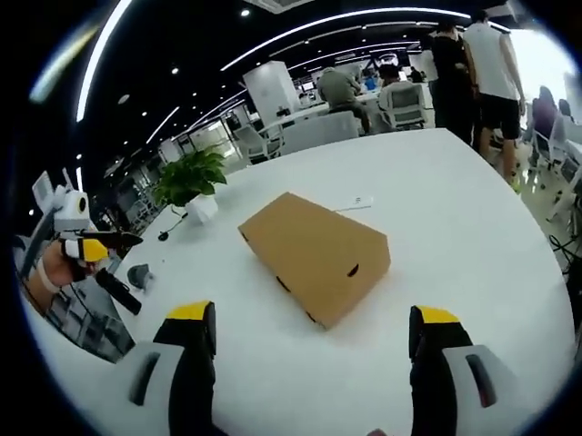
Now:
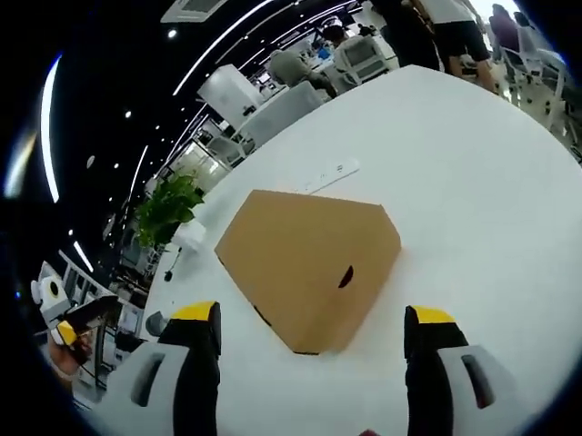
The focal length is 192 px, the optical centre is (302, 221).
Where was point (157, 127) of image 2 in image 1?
[194, 94]
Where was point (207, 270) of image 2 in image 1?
[210, 243]
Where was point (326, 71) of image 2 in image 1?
[368, 102]
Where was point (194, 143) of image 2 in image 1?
[220, 121]
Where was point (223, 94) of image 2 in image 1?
[265, 87]
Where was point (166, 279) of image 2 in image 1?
[161, 238]
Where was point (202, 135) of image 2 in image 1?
[230, 118]
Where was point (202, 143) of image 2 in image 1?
[227, 124]
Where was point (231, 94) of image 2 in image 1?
[272, 90]
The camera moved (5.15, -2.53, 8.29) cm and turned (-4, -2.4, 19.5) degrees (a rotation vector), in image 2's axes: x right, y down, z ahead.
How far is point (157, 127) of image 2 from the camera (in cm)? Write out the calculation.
Same point in image 1: (194, 94)
Lens distortion: too large to triangulate
Estimated depth ≈ 358.1 cm
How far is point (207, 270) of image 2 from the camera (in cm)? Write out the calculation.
Same point in image 1: (210, 243)
Lens distortion: too large to triangulate
Estimated depth ≈ 53.4 cm
